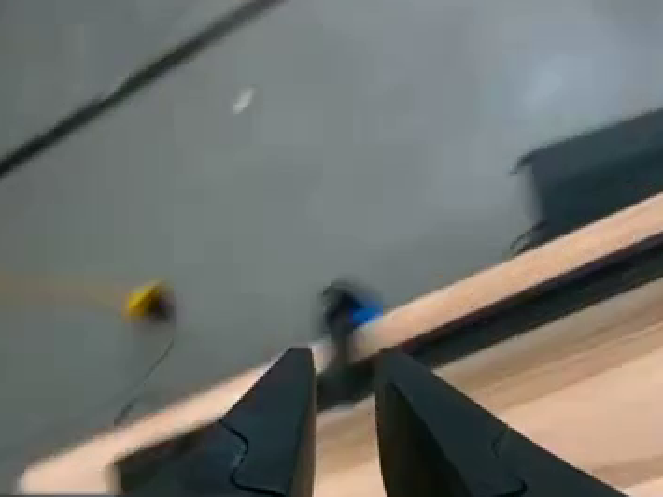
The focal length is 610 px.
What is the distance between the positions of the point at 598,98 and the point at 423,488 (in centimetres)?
139.9

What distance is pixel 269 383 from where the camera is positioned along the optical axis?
88 millimetres

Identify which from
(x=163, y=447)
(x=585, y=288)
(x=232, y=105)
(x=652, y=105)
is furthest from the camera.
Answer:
(x=232, y=105)

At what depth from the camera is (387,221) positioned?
4.641ft

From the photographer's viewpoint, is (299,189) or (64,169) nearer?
(299,189)

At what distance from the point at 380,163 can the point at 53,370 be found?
1078 mm

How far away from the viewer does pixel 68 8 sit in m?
2.25

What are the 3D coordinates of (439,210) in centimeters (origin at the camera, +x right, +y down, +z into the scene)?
(23.9, -8.4, 137.3)

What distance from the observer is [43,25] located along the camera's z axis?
90.02 inches

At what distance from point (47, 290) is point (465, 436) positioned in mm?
1928

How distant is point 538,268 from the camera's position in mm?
365

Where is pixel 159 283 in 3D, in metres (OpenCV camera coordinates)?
(-0.469, 0.095, 1.619)

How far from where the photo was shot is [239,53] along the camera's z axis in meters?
1.79

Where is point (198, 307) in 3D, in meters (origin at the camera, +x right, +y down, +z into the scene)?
(-0.343, 0.152, 1.538)

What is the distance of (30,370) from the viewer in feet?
5.56

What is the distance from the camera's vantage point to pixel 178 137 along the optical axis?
70.04 inches

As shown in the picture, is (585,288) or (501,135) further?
(501,135)

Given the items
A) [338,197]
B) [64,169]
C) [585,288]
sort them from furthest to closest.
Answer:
[64,169]
[338,197]
[585,288]

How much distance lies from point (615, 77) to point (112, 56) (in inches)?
60.95

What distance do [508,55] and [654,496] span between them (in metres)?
1.28

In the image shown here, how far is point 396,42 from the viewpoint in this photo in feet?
5.16

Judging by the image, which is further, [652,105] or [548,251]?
[652,105]

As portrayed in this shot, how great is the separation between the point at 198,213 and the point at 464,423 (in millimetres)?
1620
